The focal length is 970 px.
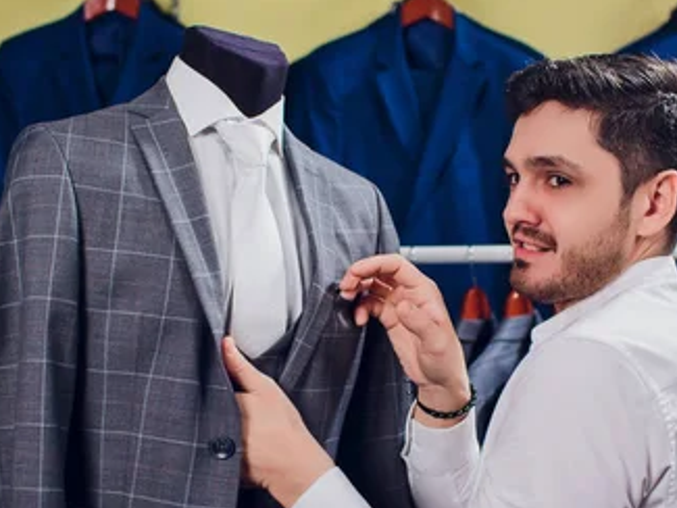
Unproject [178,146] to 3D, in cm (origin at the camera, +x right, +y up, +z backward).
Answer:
(-20, 13, -120)

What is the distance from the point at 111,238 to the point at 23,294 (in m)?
0.12

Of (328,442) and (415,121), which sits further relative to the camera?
(415,121)

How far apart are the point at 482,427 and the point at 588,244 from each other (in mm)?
611

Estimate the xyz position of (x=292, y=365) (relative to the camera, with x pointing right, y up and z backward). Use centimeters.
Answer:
(-6, -14, -120)

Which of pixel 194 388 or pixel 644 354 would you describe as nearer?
pixel 644 354

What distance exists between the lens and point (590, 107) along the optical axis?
1077mm

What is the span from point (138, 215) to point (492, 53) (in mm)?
1241

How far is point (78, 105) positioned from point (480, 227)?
0.89 m

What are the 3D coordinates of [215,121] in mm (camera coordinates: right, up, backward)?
(-154, 165, -1236)

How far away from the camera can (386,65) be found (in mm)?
2179

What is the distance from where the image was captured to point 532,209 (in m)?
1.08

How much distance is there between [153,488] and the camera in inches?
43.8

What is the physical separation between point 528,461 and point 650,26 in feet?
6.01

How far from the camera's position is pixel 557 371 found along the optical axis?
0.94 m

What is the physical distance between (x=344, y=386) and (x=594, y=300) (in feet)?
1.17

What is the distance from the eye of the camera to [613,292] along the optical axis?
106cm

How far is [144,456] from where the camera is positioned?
3.67 ft

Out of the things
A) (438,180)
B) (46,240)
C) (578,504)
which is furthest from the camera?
(438,180)

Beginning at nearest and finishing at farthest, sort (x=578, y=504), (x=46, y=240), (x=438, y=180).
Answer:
(x=578, y=504), (x=46, y=240), (x=438, y=180)

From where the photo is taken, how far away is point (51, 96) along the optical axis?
2.10 metres

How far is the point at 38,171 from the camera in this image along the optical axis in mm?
1135

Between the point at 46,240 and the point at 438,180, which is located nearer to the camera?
the point at 46,240
